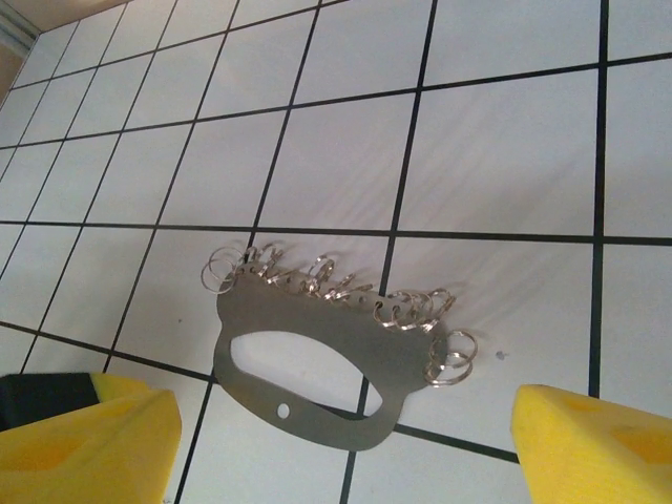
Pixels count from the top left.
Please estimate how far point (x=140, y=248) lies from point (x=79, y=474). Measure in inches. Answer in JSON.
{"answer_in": 11.6}
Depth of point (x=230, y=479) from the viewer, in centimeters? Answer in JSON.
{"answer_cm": 22.5}
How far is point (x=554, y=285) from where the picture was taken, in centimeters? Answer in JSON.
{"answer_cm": 19.0}
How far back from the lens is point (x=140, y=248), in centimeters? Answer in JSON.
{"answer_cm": 32.8}
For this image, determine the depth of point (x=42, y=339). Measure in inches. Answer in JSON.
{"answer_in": 13.4}
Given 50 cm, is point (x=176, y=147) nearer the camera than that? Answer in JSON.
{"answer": true}
